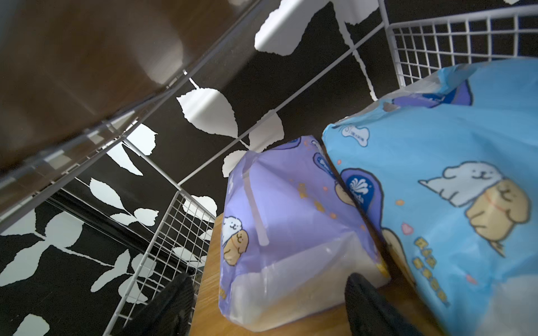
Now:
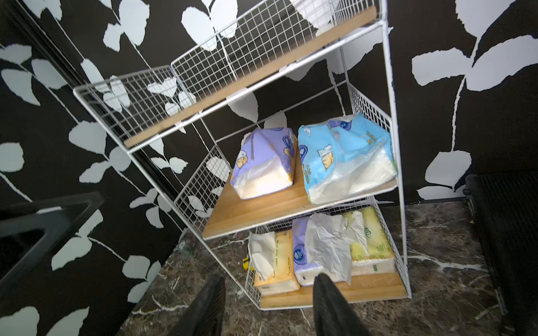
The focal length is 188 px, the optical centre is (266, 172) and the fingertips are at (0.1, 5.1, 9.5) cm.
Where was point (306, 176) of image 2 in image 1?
[425, 274]
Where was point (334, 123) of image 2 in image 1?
[418, 99]
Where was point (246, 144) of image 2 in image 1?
[238, 199]
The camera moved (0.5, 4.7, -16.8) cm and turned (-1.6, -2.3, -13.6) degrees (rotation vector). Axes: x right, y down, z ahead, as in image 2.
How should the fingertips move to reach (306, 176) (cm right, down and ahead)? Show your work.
In image 1: (425, 274)
Lens distortion: small
With the camera's turn undone = (425, 274) rotated by (1.6, 2.3, 13.6) degrees = (407, 306)
Shift in y = 306 - 176 = 130 px
Pixels from centre = 306 - 172 = 134 px
Depth = (focal length · move down - pixels from centre · move ahead) / shift = (188 · 4.7 - 134 · (-16.8)) / 130 = (883.6 - (-2251.2)) / 130 = 3134.8 / 130 = 24.1 cm
Right of the camera = (x - centre x) · depth / focal length = (306 - 266) · 24.1 / 188 = 5.1 cm
Down from the camera = (y - centre y) · depth / focal length = (176 - 172) · 24.1 / 188 = 0.5 cm
Offset = (right, down, depth) - fingertips = (5.1, 0.5, 24.1) - (0.1, 5.1, 9.5) = (5.0, -4.6, 14.6) cm
Between the fingers? no
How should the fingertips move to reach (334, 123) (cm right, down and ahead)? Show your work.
In image 1: (418, 99)
Lens distortion: small
With the camera's turn undone = (418, 99) rotated by (1.6, 2.3, 13.6) degrees = (447, 131)
Shift in x = 447 - 334 = 113 px
Pixels from centre = 447 - 266 = 181 px
Depth = (focal length · move right - pixels from centre · move ahead) / shift = (188 · 0.5 - 181 · (-16.8)) / 113 = (94 - (-3040.8)) / 113 = 3134.8 / 113 = 27.7 cm
Right of the camera ≈ 10.0 cm
Down from the camera ≈ -6.8 cm
Offset = (right, down, depth) - fingertips = (10.0, -6.8, 27.7) - (0.1, 5.1, 9.5) = (9.9, -11.9, 18.2) cm
Between the fingers? no
